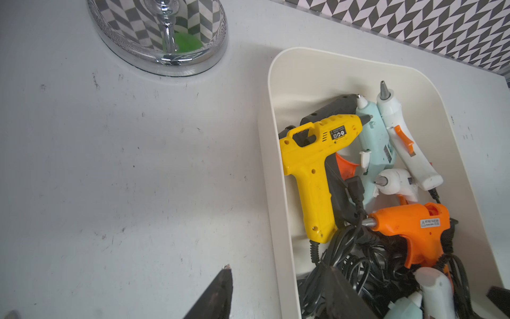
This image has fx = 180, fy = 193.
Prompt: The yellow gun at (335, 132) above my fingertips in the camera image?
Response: yes

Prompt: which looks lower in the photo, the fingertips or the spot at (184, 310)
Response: the spot at (184, 310)

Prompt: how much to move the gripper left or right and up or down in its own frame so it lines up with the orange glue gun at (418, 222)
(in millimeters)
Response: right by 184 mm, down by 63 mm

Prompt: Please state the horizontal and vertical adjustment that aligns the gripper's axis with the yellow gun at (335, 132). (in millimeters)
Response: right by 84 mm, up by 27 mm

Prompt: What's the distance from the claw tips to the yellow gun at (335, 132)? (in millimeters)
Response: 160 mm

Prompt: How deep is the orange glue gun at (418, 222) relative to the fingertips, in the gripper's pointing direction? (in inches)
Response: 3.7 in

